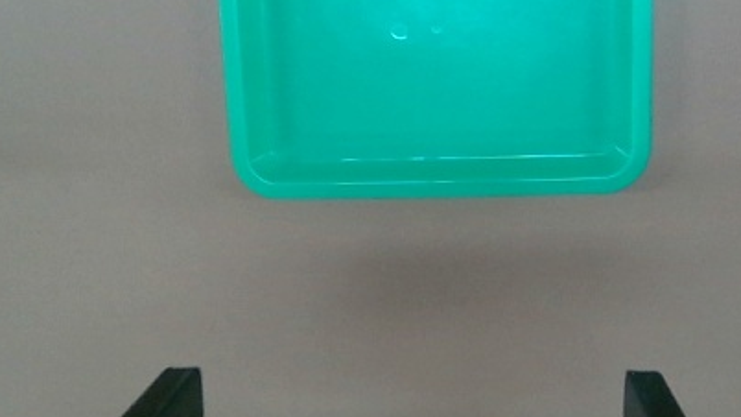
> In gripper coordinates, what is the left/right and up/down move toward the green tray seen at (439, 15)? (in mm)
left 8 and up 107
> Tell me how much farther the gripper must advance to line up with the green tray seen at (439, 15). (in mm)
423
